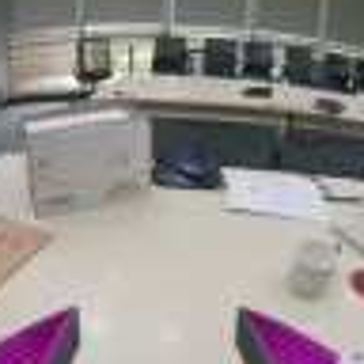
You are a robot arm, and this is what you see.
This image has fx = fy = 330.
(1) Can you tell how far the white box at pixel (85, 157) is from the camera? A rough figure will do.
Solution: 0.78 metres, roughly.
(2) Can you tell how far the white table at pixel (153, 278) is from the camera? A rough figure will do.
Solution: 0.63 metres, roughly.
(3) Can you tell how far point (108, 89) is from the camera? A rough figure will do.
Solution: 2.30 metres, roughly.
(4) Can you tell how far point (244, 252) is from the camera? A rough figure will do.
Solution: 0.72 metres, roughly.
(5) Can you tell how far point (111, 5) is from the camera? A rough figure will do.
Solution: 4.69 metres, roughly.
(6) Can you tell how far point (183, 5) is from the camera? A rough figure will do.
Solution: 4.81 metres, roughly.
